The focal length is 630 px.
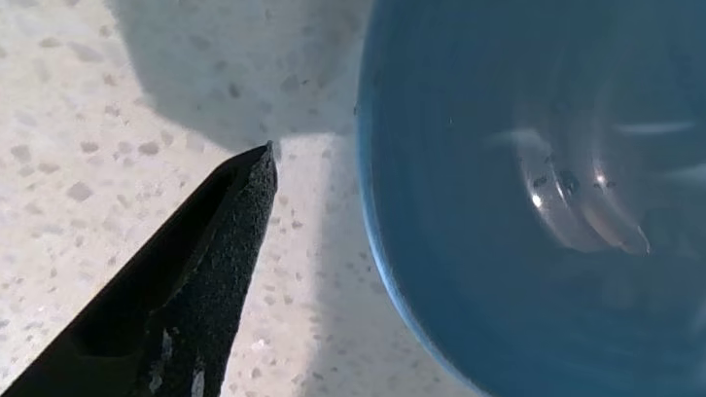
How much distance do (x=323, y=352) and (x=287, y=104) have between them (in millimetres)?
77

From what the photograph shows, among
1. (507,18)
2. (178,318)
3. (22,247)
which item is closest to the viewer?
(178,318)

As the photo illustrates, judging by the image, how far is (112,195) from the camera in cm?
14.6

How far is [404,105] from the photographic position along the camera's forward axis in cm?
11.8

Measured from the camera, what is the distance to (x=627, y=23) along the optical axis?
0.120m

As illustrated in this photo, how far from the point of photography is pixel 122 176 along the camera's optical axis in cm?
14.3

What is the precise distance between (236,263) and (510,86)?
6.2 centimetres

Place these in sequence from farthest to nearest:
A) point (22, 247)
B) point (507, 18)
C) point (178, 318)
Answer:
point (22, 247) > point (507, 18) > point (178, 318)

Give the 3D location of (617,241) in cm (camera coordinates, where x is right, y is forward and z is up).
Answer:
(6.6, 15.0, -1.1)

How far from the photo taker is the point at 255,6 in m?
0.124

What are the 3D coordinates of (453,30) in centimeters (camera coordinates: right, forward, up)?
(1.8, 11.4, 3.0)

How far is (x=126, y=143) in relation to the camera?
0.455 feet

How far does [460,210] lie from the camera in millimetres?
135

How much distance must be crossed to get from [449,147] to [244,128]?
0.044 metres

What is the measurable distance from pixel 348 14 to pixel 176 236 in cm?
5.4

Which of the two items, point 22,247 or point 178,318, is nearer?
point 178,318

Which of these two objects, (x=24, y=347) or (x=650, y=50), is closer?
(x=650, y=50)

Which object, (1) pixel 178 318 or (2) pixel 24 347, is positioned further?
(2) pixel 24 347

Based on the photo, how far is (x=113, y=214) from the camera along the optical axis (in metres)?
0.149

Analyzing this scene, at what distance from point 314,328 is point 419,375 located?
0.038 m

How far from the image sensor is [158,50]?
0.419 ft

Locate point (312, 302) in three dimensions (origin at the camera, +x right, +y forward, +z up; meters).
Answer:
(-0.010, 0.169, -0.027)

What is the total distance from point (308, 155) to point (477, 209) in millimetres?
39
